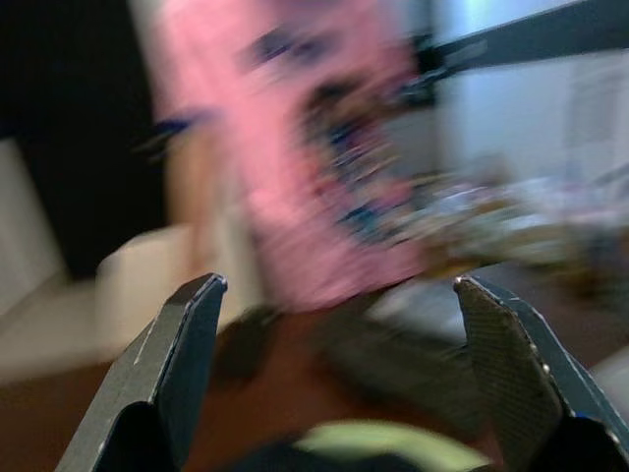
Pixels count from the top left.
Distance of the surface at (490, 297) from the lens?
Answer: 9.4 cm
Which is closest to the camera between the surface at (272, 287) and the surface at (510, 311)?
Answer: the surface at (510, 311)
Out of the surface at (394, 71) and the surface at (489, 388), which one is the farther away?
Answer: the surface at (394, 71)
how far away is the surface at (609, 421) from the camera in this shot
Answer: 6.4 cm
What distance separates the surface at (272, 287) from the surface at (394, 71)?
Answer: 55.4 cm
Where along the depth axis is the surface at (135, 380), counting from the camera?
Answer: 7.1 cm
How far from the surface at (490, 297) is the surface at (135, 380)?
Answer: 7.7 cm
